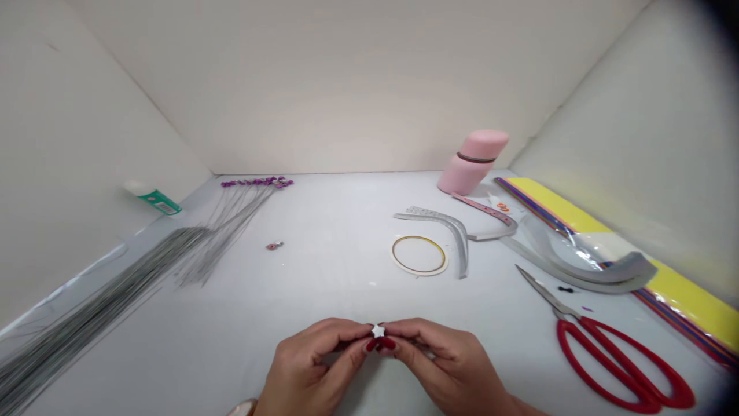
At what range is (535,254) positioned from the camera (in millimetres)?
324

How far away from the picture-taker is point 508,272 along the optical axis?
0.969ft

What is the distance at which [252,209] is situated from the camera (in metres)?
0.352

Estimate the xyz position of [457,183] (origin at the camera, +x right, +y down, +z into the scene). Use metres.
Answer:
(0.187, -0.070, 0.416)

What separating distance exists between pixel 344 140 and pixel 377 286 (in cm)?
54.9

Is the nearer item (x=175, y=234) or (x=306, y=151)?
(x=175, y=234)

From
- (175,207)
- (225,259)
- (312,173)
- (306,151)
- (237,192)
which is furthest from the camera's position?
(306,151)

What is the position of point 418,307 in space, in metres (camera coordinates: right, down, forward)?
(0.062, 0.170, 0.241)

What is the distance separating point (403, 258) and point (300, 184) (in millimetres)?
323

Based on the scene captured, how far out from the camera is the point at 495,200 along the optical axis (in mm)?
430

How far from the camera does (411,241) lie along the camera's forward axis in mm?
322

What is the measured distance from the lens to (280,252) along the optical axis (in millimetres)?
283

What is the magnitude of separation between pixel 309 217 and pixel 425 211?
236mm

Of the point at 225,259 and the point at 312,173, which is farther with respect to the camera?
the point at 312,173

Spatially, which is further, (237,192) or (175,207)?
(237,192)

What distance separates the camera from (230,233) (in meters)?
0.299

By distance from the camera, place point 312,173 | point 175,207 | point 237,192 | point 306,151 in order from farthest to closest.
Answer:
point 306,151 → point 312,173 → point 237,192 → point 175,207

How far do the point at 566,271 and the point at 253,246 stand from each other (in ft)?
1.608

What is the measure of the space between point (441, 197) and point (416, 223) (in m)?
0.124

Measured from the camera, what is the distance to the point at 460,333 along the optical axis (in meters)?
0.168

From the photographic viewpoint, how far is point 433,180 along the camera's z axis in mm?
486

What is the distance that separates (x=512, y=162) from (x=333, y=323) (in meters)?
0.668

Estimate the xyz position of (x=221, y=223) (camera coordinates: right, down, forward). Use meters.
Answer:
(-0.284, 0.038, 0.315)
